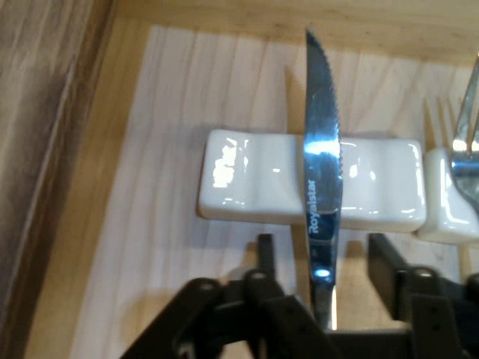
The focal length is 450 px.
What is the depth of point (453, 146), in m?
0.21
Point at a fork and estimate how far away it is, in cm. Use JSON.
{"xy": [465, 152], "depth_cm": 20.8}
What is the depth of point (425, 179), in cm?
21.5
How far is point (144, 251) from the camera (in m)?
0.23
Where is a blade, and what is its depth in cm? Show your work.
Location: (323, 181)
Edge pixels: (305, 180), (341, 178)
Size in the image = √((341 − 305)² + (180 − 178)²) = 36 px
Real size ≈ 1.6 cm
Distance from the camera = focal length × real size ÷ size in the image = 450 × 1.6 ÷ 36 = 20.0 cm
